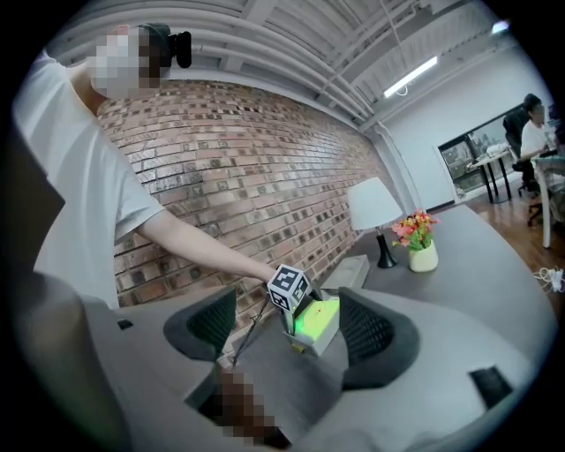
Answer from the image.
How far from the camera would you say the spot at pixel column 340, row 170 is?
A: 55.0 centimeters
B: 115.0 centimeters
B
How far from the camera would you say the spot at pixel column 402, row 161 is?
A: 106.7 centimeters
B: 227.3 centimeters
B
How far from the camera would you say the spot at pixel column 231, row 191 is?
A: 55.5 centimeters
B: 25.3 centimeters
C: 121.9 centimeters
D: 11.5 centimeters
A
How far from the camera would you say the spot at pixel column 163, row 260 is?
A: 7.7 centimeters
B: 12.9 centimeters
C: 35.5 centimeters
D: 21.4 centimeters
C
How far from the camera would you say the spot at pixel column 266, row 207 is?
A: 29.8 centimeters
B: 62.3 centimeters
B
How far from the camera would you say the spot at pixel column 332, row 236 is?
A: 335.0 centimeters
B: 81.9 centimeters
C: 209.5 centimeters
D: 131.0 centimeters
B
